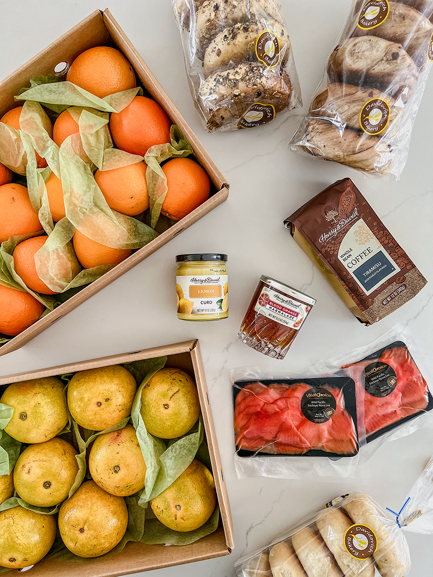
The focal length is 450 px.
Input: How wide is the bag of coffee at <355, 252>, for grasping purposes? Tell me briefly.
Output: 0.104 meters wide.
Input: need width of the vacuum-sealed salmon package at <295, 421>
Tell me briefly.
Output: Roughly 0.183 meters.
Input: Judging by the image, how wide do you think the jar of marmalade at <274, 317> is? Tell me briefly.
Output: Close to 0.074 meters.
